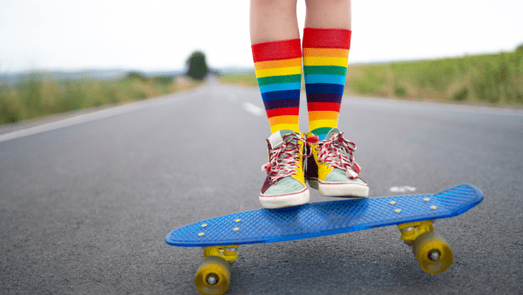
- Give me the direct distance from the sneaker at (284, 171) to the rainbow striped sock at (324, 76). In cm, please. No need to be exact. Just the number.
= 21
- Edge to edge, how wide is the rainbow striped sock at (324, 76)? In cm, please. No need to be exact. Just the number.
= 8
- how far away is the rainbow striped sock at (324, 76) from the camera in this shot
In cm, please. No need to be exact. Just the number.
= 90
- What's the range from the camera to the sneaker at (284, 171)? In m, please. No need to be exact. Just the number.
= 0.83
